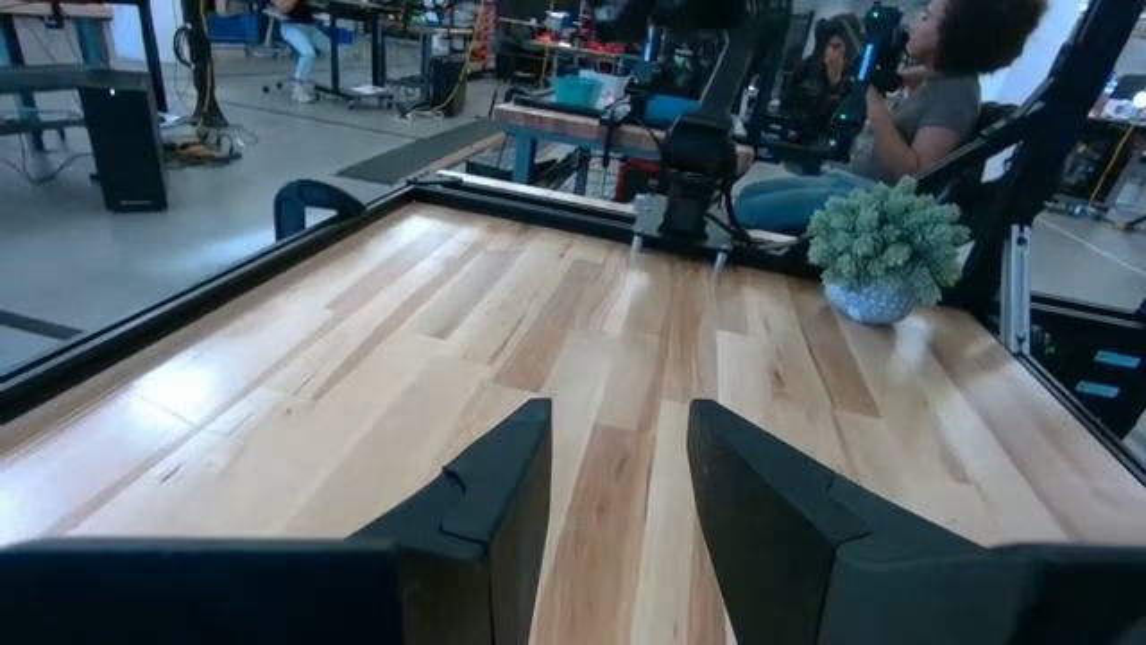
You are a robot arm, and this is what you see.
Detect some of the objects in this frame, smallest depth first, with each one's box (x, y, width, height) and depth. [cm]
wooden workbench: [0, 204, 1146, 441], 37.8 cm
green potted plant: [808, 177, 161, 147], 56.4 cm
wooden workbench: [492, 102, 264, 92], 176.1 cm
teal plastic bin: [555, 75, 47, 33], 198.3 cm
black computer tower: [79, 70, 89, 141], 272.0 cm
black computer tower: [430, 56, 36, 60], 503.2 cm

